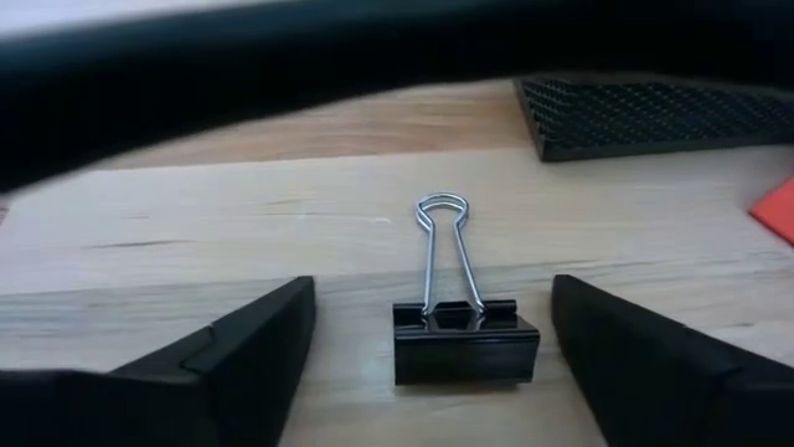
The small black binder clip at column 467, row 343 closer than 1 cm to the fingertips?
No

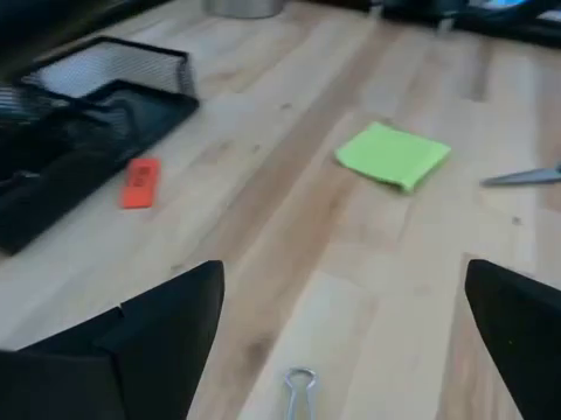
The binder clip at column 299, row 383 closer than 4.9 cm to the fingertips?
No

